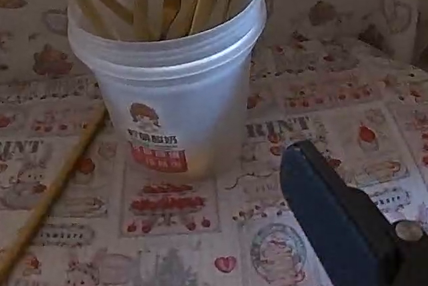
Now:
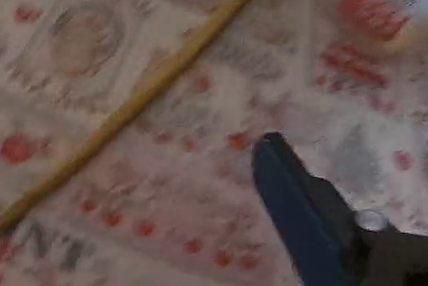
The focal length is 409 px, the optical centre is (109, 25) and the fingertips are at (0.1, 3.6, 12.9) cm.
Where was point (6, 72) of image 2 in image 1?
out of view
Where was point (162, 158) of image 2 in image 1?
out of view
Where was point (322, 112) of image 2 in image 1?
[134, 254]
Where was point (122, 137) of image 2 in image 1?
out of view
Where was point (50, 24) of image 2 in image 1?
out of view
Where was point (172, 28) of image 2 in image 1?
[10, 229]
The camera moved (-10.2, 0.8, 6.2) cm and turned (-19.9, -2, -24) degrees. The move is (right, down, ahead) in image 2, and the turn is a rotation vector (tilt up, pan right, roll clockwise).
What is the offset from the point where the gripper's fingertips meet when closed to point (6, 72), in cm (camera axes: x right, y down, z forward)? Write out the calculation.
Same point in image 1: out of view, so can't triangulate
Depth: about 14.9 cm
Right of the camera = (x - centre x) * depth / focal length = (6 - 109) * 14.9 / 409 = -3.8 cm
Down from the camera = (y - centre y) * depth / focal length = (72 - 25) * 14.9 / 409 = 1.7 cm
Offset = (right, down, depth) - fingertips = (-3.8, 1.7, 14.9) - (0.1, 3.6, 12.9) = (-3.9, -1.9, 2.0) cm
If I closed now, would that point be between the fingertips? no
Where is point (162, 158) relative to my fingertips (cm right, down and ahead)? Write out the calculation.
Same point in image 1: out of view, so can't triangulate
Depth: about 13.3 cm
Right of the camera: about 1.8 cm
Down from the camera: about 4.5 cm
Offset = (right, down, depth) - fingertips = (1.8, 4.5, 13.3) - (0.1, 3.6, 12.9) = (1.7, 0.9, 0.4) cm
If I closed now, would that point be between the fingertips? yes
